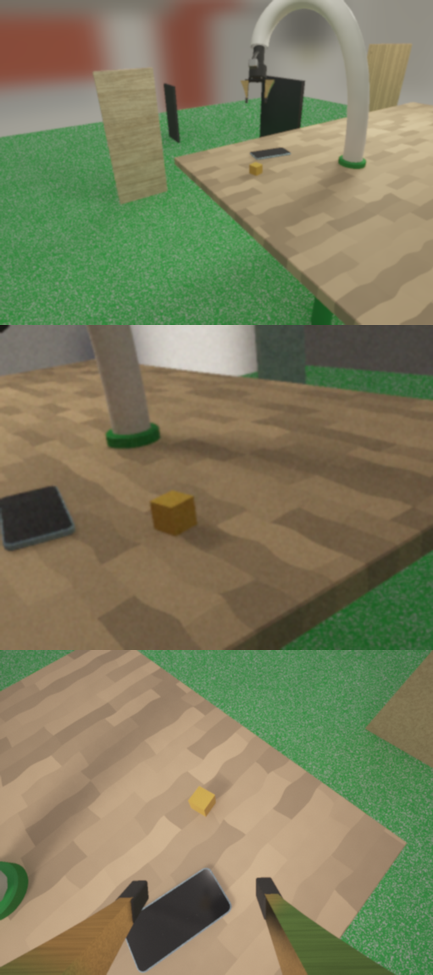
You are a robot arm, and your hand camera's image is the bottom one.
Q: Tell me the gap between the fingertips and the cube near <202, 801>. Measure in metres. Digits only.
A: 0.222
